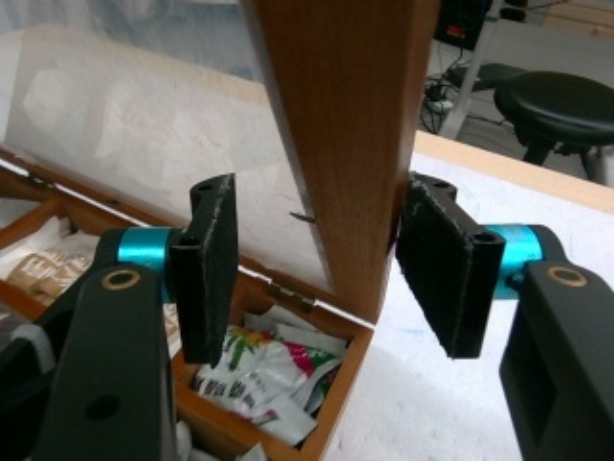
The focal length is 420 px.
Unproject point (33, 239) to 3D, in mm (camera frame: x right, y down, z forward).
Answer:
(-148, 5, 217)

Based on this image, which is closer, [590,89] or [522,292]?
[522,292]

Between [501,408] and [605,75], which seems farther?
[605,75]

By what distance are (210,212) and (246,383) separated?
0.097m

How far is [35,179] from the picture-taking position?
0.805 feet

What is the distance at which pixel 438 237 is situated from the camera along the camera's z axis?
93 mm

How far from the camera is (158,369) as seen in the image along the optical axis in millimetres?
56

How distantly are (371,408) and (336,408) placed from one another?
64 millimetres

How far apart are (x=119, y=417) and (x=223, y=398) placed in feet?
0.394

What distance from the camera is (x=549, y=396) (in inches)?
2.69

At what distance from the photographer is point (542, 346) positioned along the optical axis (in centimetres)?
6.7

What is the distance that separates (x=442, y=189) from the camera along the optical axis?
4.05 inches

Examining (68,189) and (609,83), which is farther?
(609,83)

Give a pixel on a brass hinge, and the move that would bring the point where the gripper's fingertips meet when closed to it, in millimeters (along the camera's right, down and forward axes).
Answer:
(286,294), offset (-13, 24, 86)

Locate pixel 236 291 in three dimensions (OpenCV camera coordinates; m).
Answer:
(-0.034, 0.029, 0.199)

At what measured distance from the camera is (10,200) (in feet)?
0.780

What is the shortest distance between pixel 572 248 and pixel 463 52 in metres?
2.472

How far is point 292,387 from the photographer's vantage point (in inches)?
6.57
